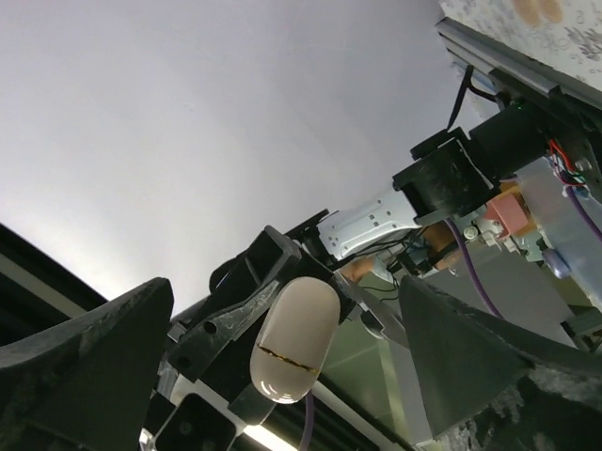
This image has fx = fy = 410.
distance from camera to the surface at x=325, y=318: 16.9 centimeters
farther from lens, the surface at x=105, y=371 or the surface at x=209, y=313: The surface at x=209, y=313
viewer distance to the surface at x=284, y=54: 66.4 centimeters
closest between the surface at x=537, y=58 and the surface at x=21, y=74: The surface at x=537, y=58
sensor-to-surface at x=300, y=143 distance: 75.7 centimeters
real distance the surface at x=300, y=143 to the surface at x=537, y=58: 45.2 centimeters
Euclidean the surface at x=284, y=54–the surface at x=21, y=74: 44.0 centimeters
